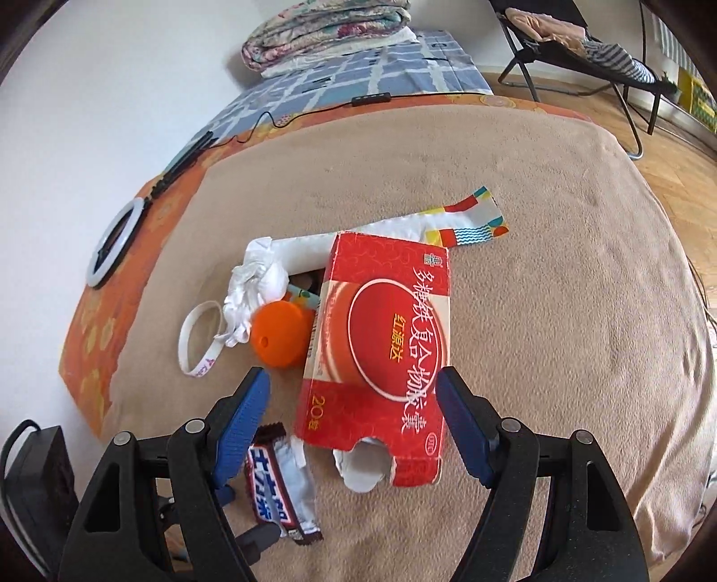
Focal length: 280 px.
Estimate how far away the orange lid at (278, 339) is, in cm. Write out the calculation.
Physical size ≈ 4.4 cm
Edges: (273, 367), (286, 301)
Size in the image = √((286 − 273)² + (367 − 301)²) = 67 px
Depth = focal length × physical size ÷ size in the image = 280 × 4.4 ÷ 67 = 18.4 cm
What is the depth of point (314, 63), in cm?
79.1
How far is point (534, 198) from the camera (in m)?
0.196
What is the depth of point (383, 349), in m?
0.146
